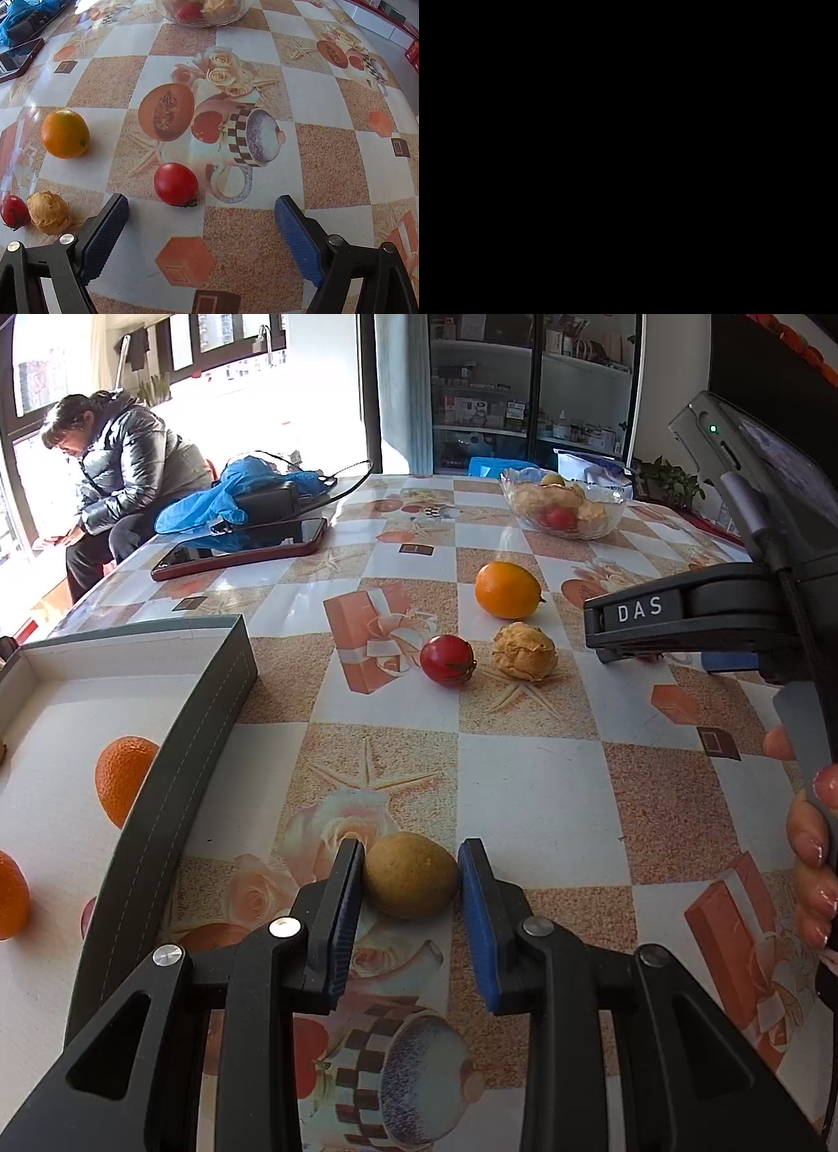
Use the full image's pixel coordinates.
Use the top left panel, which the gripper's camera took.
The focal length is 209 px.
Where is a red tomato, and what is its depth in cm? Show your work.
Position in the image: (176, 185)
Endpoints: (154, 181), (198, 187)
Size in the image = √((198 − 154)² + (187 − 181)²) = 44 px
True size ≈ 2.4 cm
Depth = focal length × true size ÷ size in the image = 209 × 2.4 ÷ 44 = 11.4 cm
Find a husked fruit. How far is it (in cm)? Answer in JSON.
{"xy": [50, 217], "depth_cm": 9.0}
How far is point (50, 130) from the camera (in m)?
0.108
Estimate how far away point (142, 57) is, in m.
0.181
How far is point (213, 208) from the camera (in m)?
0.116
